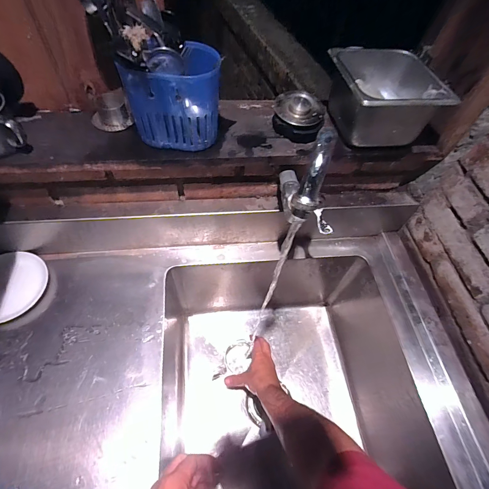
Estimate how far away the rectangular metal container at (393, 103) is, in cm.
48.8
